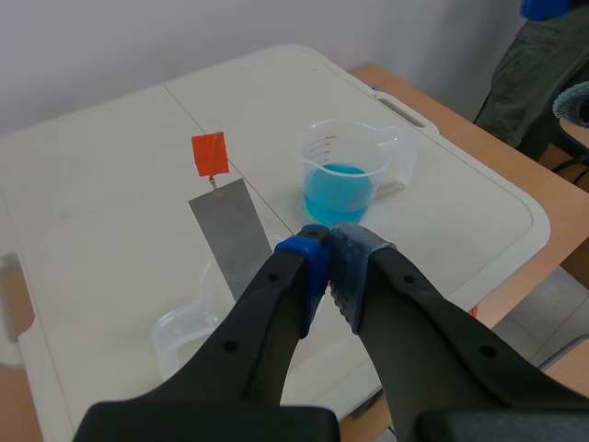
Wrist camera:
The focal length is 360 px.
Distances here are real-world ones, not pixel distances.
Operator: Give an estimate of the distance between the spot at (55,55) and the spot at (543,309).
Robot: around 170 centimeters
Operator: Could you estimate how far the spot at (222,101) is from the camera?
Robot: around 55 centimeters
Operator: Going by depth from the camera, is the spot at (55,55) the nearer one relative to the spot at (543,309)? (yes/no)
Robot: yes
Operator: what depth is the spot at (221,298) at
Robot: around 34 centimeters
Operator: What distance is the spot at (411,277) from the camera at?
Robot: around 8 centimeters
Operator: Which one is less deep in the scene, the spot at (451,19) or the spot at (450,253)?
Robot: the spot at (450,253)
Operator: How far is the spot at (222,101) located from the spot at (450,253)?
Robot: around 39 centimeters
Operator: Straight-line distance, the spot at (451,19) to the spot at (221,298)?
Robot: around 119 centimeters
